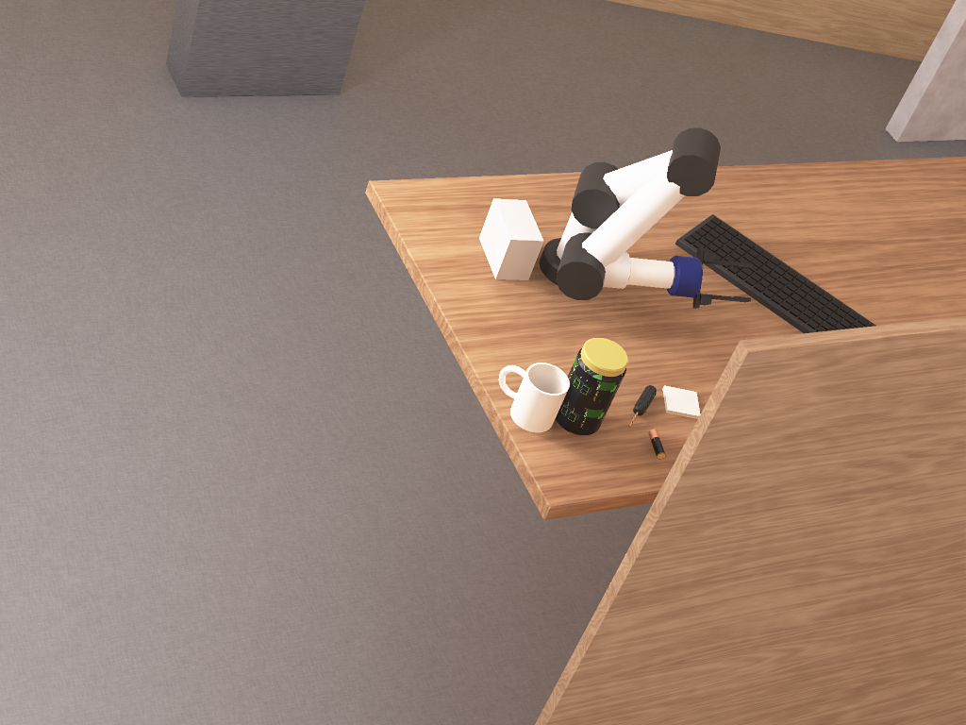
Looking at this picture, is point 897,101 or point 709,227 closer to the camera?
point 709,227

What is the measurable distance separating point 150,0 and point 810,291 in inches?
88.69

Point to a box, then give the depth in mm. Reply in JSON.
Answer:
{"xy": [510, 239], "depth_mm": 2600}

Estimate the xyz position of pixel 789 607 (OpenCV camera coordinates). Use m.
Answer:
(0.459, 0.367, 2.407)

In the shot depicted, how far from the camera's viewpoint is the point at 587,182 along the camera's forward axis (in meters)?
2.587

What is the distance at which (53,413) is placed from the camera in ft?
10.448

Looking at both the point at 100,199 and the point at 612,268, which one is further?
the point at 100,199

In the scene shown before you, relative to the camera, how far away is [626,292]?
273.4 centimetres

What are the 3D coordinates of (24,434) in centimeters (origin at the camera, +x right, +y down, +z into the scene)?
(-89.3, 14.0, 312.5)

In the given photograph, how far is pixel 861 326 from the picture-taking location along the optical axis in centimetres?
282.7

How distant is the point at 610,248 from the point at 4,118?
73.33 inches

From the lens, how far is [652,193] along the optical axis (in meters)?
2.537

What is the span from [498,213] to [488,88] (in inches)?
75.67

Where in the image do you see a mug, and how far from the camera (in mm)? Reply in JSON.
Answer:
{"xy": [536, 396], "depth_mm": 2371}

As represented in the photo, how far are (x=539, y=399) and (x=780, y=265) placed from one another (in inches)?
28.52

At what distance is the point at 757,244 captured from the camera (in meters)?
2.922

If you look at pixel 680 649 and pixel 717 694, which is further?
pixel 717 694

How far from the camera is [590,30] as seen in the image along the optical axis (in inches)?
192.64

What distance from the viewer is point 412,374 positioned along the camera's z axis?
11.691 ft
